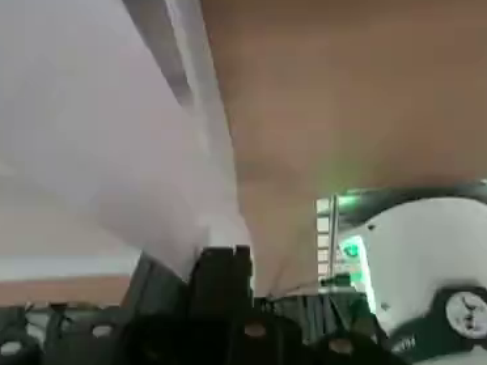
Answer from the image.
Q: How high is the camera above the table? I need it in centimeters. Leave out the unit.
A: 26.5
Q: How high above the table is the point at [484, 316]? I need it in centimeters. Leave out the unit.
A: 12.1
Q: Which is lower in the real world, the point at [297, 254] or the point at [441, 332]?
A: point at [297, 254]
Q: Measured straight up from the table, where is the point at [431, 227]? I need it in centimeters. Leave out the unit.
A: 4.1
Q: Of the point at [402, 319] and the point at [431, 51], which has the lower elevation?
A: point at [431, 51]
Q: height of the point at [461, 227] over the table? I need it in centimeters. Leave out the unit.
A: 4.3
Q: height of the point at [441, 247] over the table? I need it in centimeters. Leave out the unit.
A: 6.0
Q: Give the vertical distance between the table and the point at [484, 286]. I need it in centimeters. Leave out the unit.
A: 9.6
